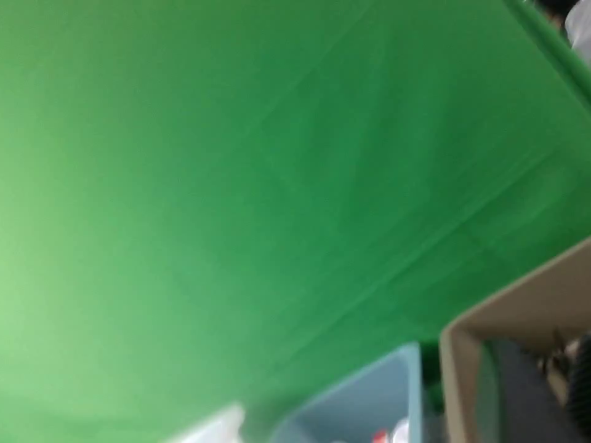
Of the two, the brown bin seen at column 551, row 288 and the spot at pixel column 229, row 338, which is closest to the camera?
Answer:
The brown bin seen at column 551, row 288 is in front.
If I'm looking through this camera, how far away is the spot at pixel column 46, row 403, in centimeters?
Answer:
Close to 84.5 cm.
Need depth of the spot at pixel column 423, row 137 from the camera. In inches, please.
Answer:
I'd estimate 24.6 in.
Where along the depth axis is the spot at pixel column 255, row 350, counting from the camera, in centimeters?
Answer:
74.1 cm from the camera.
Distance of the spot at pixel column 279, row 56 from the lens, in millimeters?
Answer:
Its depth is about 644 mm.
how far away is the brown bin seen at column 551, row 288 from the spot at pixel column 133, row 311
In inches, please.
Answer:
My estimate is 20.9 in.
